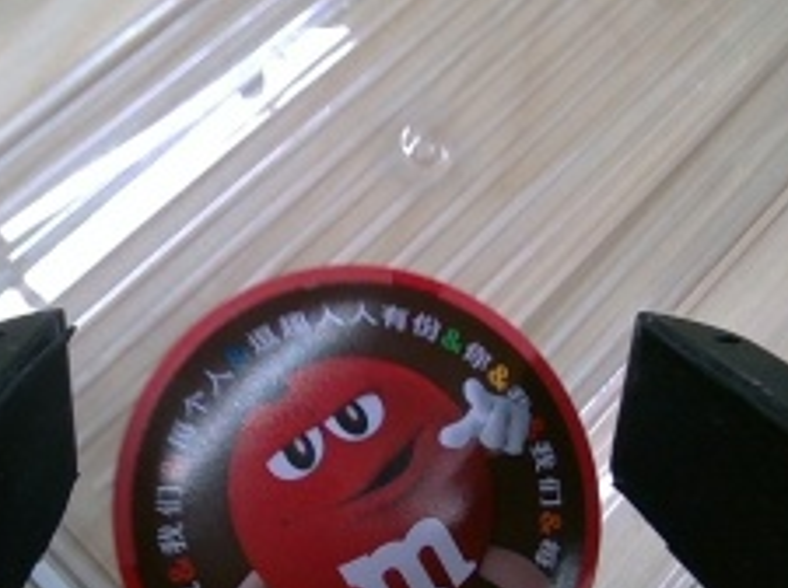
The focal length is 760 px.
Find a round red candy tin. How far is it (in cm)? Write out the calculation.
Position in the image: (358, 491)
Edges: (117, 516), (597, 516)
Size in the image = 597 - 117 = 480 px
Actual size ≈ 5.5 cm
Depth = focal length · actual size / size in the image = 760 · 5.5 / 480 = 8.7 cm
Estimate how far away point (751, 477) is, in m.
0.079
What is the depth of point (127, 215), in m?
0.187
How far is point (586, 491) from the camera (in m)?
0.089
